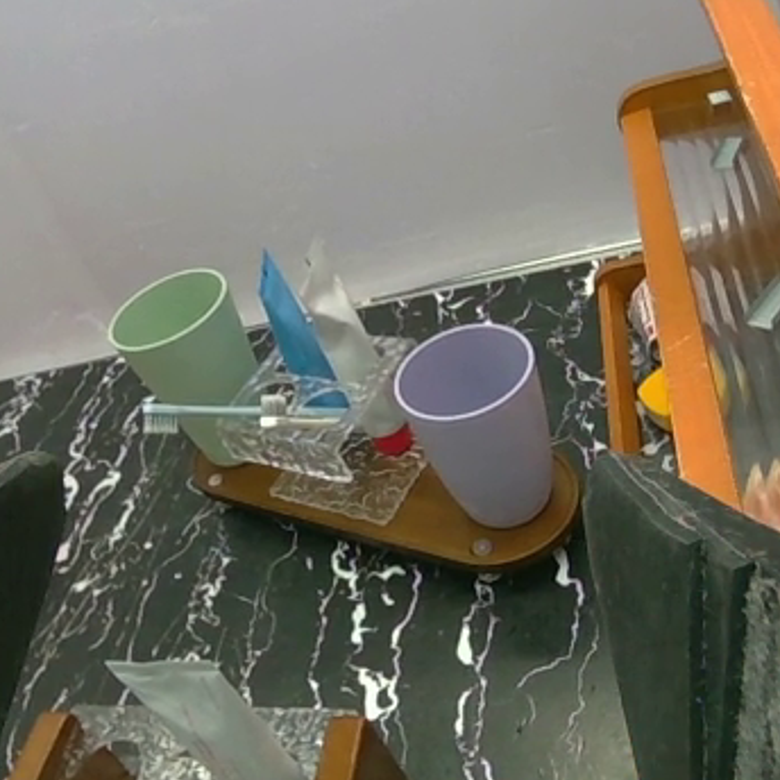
Is the direct distance between the wooden tray located at (431, 529) and the gripper's fingertips over 30 cm?
yes
Is the wooden tray located at (431, 529) supposed to come closer to the camera or go farther from the camera to get to the white tube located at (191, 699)?
closer
Are the fingertips left or right of the white tube from this viewpoint?
right
Toward the white tube in the image: is the wooden tray located at (431, 529) moved up or down?
down
